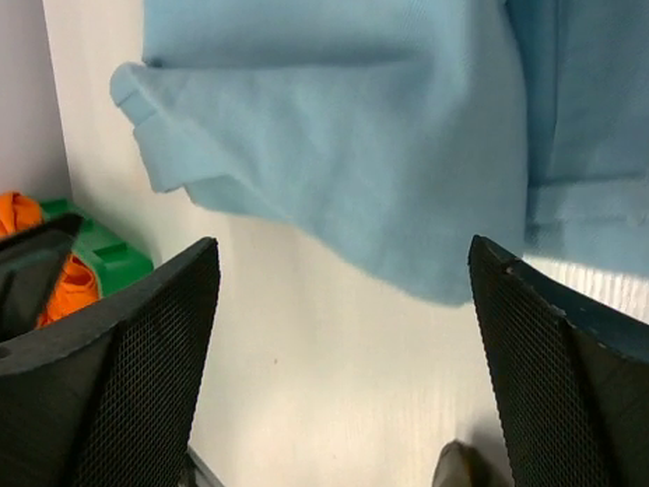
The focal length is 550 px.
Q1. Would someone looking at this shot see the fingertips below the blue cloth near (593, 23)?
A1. Yes.

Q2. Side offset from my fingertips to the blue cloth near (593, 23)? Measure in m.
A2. Right by 0.087 m.

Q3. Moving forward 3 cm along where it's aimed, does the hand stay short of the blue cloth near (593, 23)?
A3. Yes.

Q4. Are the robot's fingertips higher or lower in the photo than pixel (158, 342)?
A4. Higher.

